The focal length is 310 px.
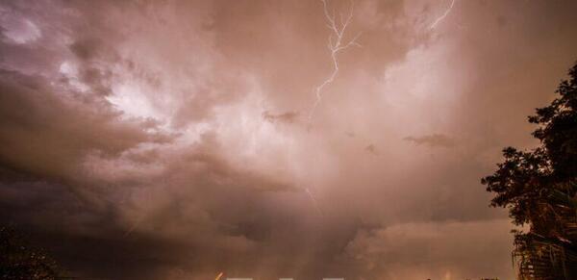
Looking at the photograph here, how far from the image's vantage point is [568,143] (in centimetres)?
924

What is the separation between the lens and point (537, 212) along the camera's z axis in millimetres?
8469

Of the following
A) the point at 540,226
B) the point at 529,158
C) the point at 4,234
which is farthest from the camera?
the point at 4,234

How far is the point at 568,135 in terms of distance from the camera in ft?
32.0

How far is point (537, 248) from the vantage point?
6809mm

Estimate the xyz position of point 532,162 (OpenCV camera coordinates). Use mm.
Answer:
(9536, 865, 12219)

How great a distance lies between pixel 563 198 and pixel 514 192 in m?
7.40

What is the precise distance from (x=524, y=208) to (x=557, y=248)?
747 cm

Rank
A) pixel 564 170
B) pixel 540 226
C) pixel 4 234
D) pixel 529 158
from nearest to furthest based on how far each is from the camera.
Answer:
pixel 540 226 → pixel 564 170 → pixel 529 158 → pixel 4 234

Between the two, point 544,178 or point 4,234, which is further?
point 4,234

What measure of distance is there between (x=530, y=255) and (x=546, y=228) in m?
0.77

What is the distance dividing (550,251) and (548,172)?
25.5 feet

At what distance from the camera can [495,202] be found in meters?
13.0

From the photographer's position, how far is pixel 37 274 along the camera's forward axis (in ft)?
65.1

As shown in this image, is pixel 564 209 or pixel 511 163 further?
pixel 511 163

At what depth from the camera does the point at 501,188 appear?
12.9 meters

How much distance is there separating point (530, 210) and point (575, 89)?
453cm

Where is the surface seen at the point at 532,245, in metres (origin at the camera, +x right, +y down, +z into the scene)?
(5.55, 2.41, 7.11)

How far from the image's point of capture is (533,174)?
11.9 m

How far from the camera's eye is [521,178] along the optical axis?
12.2 meters

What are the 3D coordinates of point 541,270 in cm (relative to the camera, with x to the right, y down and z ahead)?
(616, 318, 759)

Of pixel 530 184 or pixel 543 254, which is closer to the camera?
pixel 543 254

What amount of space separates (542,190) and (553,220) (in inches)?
175
